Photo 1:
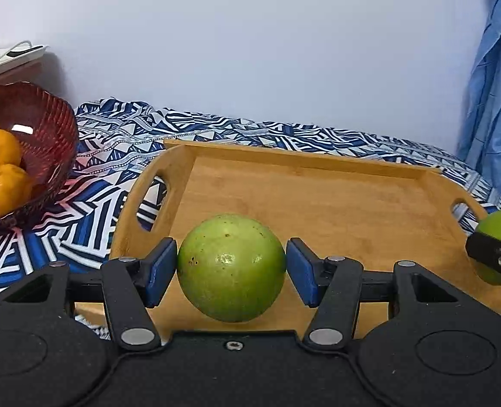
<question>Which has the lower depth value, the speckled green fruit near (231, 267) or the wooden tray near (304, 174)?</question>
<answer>The speckled green fruit</answer>
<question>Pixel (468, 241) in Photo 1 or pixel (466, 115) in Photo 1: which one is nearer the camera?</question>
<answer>Pixel (468, 241) in Photo 1</answer>
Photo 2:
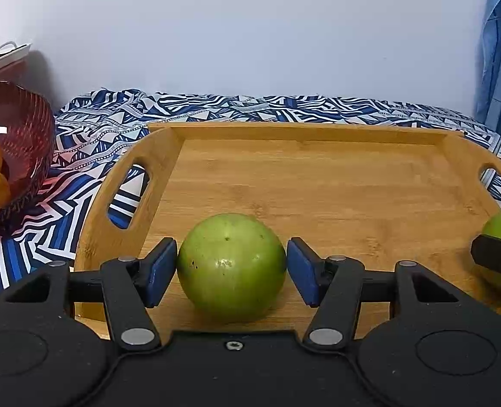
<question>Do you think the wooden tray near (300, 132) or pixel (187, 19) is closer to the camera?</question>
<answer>The wooden tray near (300, 132)</answer>
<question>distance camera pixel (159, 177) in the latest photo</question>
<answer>27.9 cm</answer>
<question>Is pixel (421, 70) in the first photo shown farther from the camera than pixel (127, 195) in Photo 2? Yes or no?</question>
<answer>Yes</answer>
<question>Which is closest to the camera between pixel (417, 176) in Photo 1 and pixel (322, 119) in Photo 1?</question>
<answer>Pixel (417, 176) in Photo 1</answer>
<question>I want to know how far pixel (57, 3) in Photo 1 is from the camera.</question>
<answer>47.2 cm</answer>
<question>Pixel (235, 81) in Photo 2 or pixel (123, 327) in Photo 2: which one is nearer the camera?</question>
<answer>Pixel (123, 327) in Photo 2</answer>
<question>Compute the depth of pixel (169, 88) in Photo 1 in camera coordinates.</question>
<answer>59.6 cm</answer>
